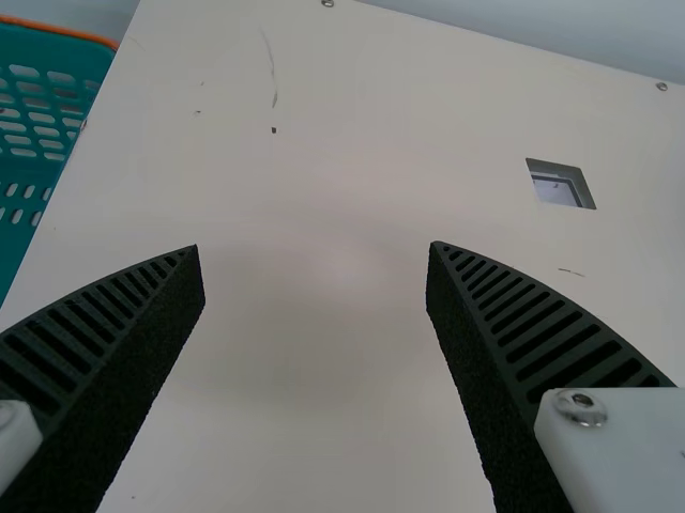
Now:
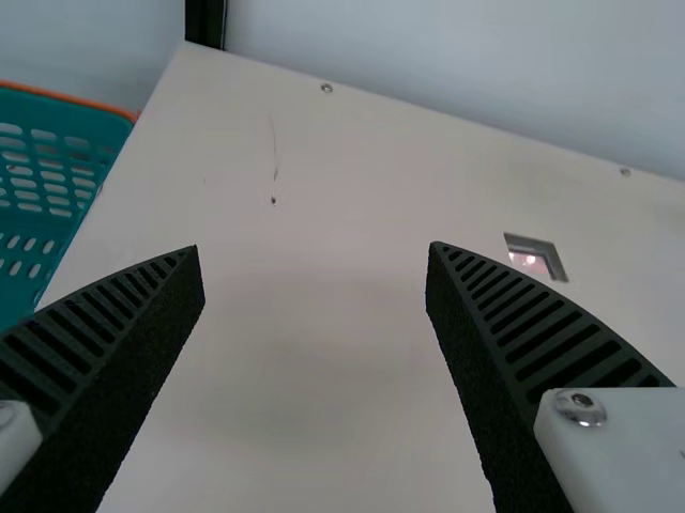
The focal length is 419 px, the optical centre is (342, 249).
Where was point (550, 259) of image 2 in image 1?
[576, 186]
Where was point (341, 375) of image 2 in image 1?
[352, 312]
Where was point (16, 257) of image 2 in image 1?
[17, 204]
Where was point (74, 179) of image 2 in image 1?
[64, 119]
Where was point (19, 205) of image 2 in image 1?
[12, 151]
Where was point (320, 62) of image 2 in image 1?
out of view
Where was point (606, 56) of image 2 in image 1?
out of view
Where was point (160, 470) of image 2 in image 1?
[166, 412]
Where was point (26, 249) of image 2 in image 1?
[25, 196]
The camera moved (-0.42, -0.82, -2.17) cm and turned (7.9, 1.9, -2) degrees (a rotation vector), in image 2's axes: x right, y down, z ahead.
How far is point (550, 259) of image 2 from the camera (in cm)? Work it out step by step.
Same point in image 1: (576, 186)
Lens distortion: small
Without the rotation = (576, 186) rotated by (-7.9, -1.9, 2) degrees = (557, 253)
Shift in x = 557 - 550 = 7 px, too small to triangulate
Depth by eye ≈ 43.0 cm
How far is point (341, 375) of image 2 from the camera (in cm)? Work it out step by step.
Same point in image 1: (352, 312)
Lens distortion: small
Without the rotation = (352, 312) rotated by (-7.9, -1.9, 2) degrees = (335, 373)
Shift in x = 335 - 341 = -6 px, too small to triangulate
Depth by eye ≈ 28.4 cm
